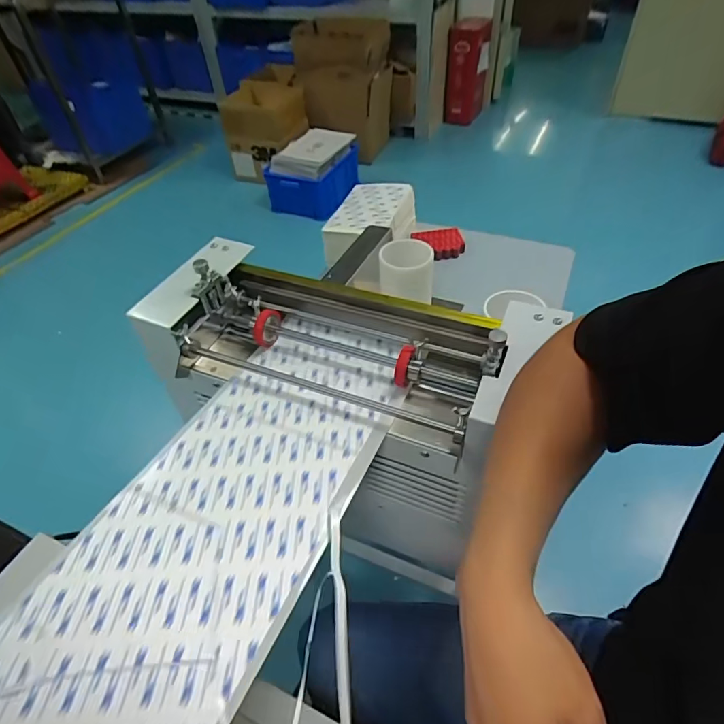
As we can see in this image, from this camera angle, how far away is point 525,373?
0.391 meters

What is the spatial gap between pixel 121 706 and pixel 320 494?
21.3 cm

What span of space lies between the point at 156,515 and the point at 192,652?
13.1cm

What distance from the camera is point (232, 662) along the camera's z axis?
34.7 centimetres

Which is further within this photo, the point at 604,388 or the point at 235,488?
the point at 235,488

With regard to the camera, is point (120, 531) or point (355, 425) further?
point (355, 425)

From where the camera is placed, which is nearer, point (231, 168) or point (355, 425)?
point (355, 425)

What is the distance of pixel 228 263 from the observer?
2.157 ft

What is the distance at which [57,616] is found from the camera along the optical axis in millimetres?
374

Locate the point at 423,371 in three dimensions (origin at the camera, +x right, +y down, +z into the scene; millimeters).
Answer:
(72, 11, 549)

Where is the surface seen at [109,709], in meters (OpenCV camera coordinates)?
(-0.174, 0.239, 0.325)

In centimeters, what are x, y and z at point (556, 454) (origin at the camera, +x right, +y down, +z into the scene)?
(14.5, 6.9, 35.1)

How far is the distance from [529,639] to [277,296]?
1.633ft

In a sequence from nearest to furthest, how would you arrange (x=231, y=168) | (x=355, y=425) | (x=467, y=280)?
1. (x=355, y=425)
2. (x=467, y=280)
3. (x=231, y=168)

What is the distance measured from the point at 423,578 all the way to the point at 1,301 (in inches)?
79.08

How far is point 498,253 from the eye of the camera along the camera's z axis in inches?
43.41

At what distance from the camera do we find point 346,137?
79.96 inches

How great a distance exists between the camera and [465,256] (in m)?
1.093

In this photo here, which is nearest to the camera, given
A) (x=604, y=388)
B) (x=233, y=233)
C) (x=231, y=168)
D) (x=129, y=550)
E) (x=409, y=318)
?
(x=604, y=388)

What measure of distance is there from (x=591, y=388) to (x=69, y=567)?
1.499 ft

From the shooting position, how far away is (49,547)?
624 millimetres

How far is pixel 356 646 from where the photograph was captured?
564mm

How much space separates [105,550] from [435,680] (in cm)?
37.8
